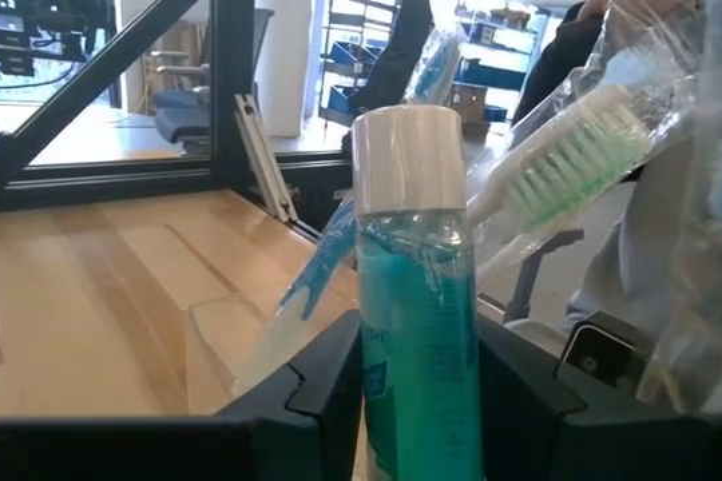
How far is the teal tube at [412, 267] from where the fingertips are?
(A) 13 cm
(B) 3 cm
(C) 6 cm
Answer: (B)
